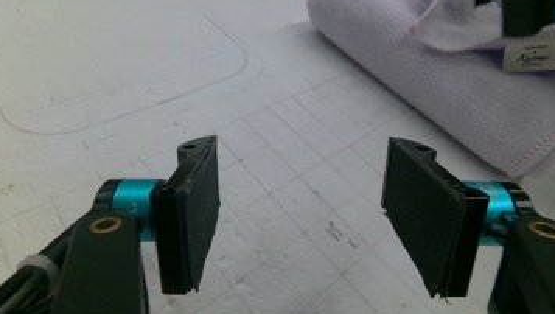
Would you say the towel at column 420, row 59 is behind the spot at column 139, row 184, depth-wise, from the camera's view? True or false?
true
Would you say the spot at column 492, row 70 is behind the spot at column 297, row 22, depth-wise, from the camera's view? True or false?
false
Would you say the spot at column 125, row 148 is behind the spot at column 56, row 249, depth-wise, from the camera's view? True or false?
true
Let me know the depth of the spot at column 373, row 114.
0.218 m
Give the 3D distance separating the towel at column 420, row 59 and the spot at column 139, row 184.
0.194 m
